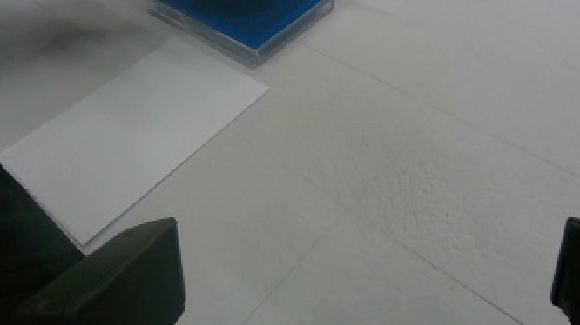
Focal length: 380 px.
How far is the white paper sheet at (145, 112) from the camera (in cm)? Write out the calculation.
True size ~ 14.7 cm
Opposite edges: (38, 202), (211, 58)
Size in the image = sqrt((211 - 38)**2 + (202 - 58)**2) = 225 px
Depth = focal length * true size / size in the image = 380 * 14.7 / 225 = 24.8 cm
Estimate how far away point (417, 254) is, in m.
0.190
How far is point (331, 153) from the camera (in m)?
0.226
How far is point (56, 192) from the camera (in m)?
0.224
